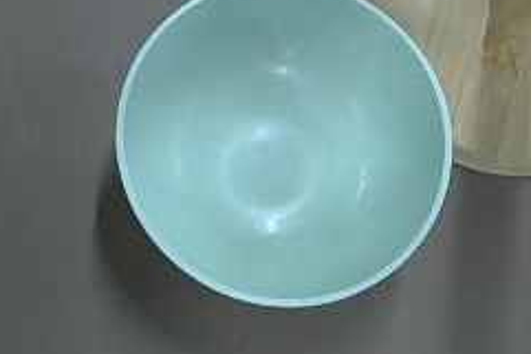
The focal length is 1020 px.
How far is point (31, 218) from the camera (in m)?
0.449
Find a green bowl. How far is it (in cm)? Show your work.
Location: (280, 111)
Edges: (117, 141), (450, 141)
Apparent size = 450 - 117 = 333 px
True size ≈ 13.4 cm
Distance from the camera = focal length × true size / apparent size = 1020 × 13.4 / 333 = 41.0 cm
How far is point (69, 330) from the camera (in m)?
0.439
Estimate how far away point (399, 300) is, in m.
0.450
